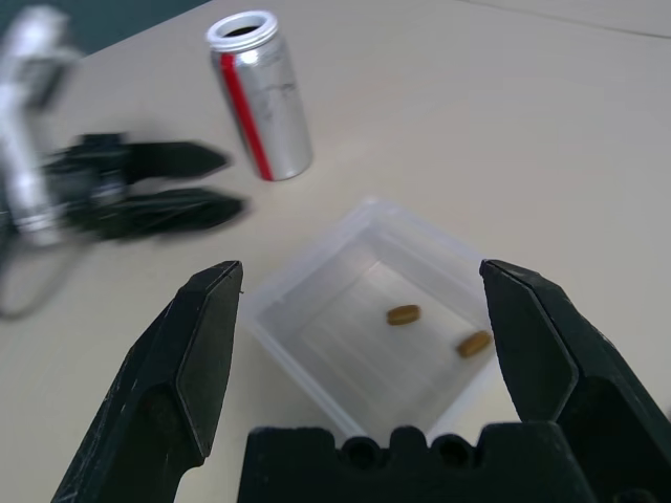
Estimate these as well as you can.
Is the spot at (261, 97) further away from the camera than the surface at (139, 366)? Yes or no?
=> yes
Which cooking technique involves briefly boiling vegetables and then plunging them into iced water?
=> Blanching
how far apart the surface at (217, 205) and the surface at (134, 367)
Use inches.
=> 9.9
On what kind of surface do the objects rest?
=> A plain, light-coloured tabletop
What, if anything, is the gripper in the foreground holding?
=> Nothing
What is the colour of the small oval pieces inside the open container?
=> Brown
